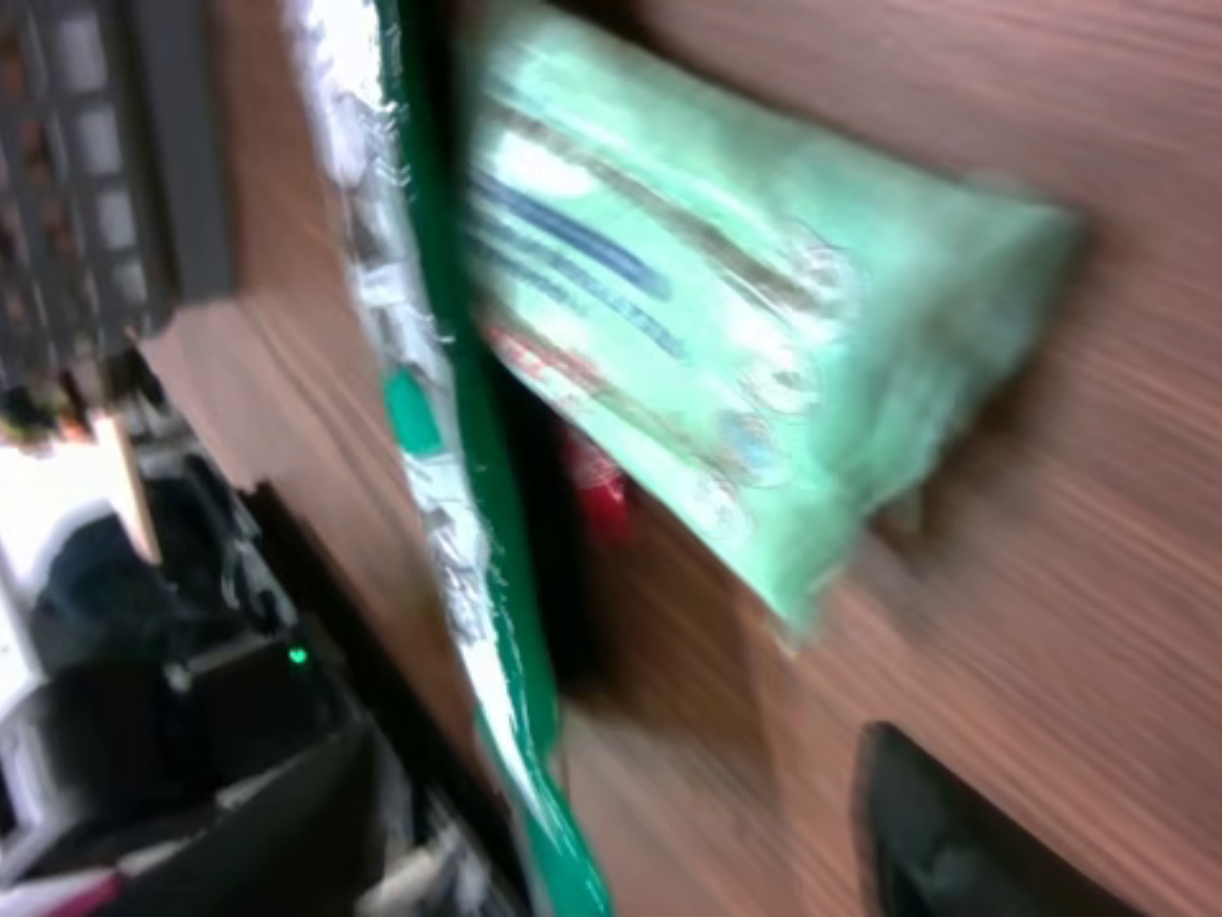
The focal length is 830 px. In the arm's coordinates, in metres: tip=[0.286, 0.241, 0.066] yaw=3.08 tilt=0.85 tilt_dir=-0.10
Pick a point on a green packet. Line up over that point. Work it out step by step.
Green packet: pixel (767, 296)
Where the gripper would land: (966, 539)
Offset right in the picture ~ -0.025 m
Offset up in the picture ~ 0.043 m
Picture right, in the arm's axes = (cos(yaw), sin(yaw)) = (cos(3.08), sin(3.08)) = (-0.998, 0.062)
Picture up, in the arm's axes = (-sin(yaw), cos(yaw)) = (-0.062, -0.998)
Move = offset right * picture right + offset up * picture up = -0.025 * (-0.998, 0.062) + 0.043 * (-0.062, -0.998) = (0.022, -0.044) m
New position = tip + move = (0.286, 0.241) + (0.022, -0.044) = (0.308, 0.197) m
Distance to move = sqrt(0.022**2 + (-0.044)**2) = 0.049 m
Lined up to begin with (within 0.02 m)? 0.049 >= 0.02, so no
